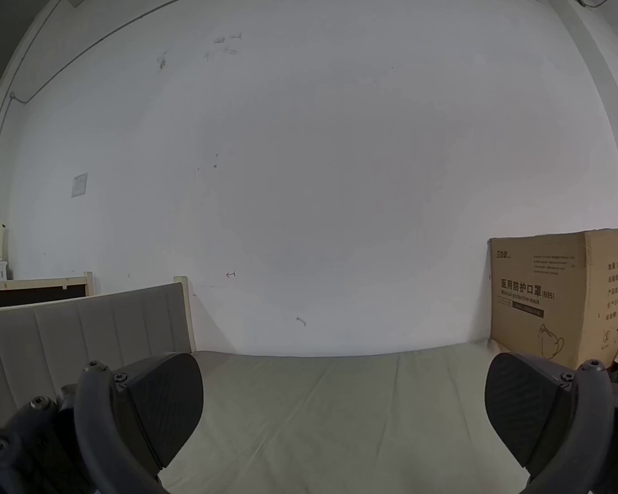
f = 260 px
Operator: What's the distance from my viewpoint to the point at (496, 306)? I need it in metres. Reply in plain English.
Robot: Roughly 0.98 m from the viewpoint.
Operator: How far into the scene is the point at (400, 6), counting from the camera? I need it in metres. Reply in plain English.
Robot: That's 1.08 m.
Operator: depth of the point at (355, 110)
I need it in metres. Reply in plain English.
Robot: 1.13 m from the camera.
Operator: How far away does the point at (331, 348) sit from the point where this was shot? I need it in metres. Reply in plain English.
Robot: I'd estimate 1.14 m.
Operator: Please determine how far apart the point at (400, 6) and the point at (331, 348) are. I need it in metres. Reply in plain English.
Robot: About 2.08 m.
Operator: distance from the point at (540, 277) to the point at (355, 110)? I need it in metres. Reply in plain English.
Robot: Estimated: 1.11 m.
